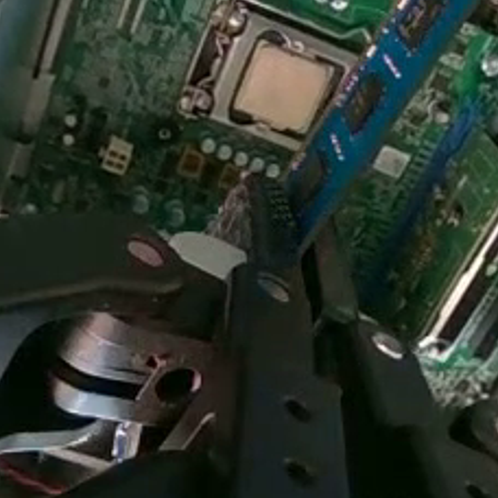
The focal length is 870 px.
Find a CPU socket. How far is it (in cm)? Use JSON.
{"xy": [265, 77], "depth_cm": 34.6}
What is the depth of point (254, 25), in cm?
33.7
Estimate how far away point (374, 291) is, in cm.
38.5
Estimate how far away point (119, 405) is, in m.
0.116
